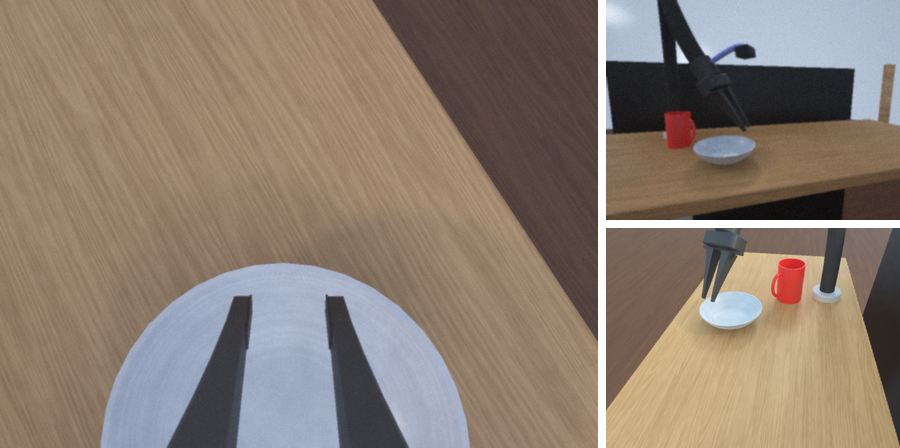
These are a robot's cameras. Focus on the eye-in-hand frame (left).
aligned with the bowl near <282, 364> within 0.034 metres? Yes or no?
no

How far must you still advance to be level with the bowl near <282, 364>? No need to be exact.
Something like 5 centimetres.

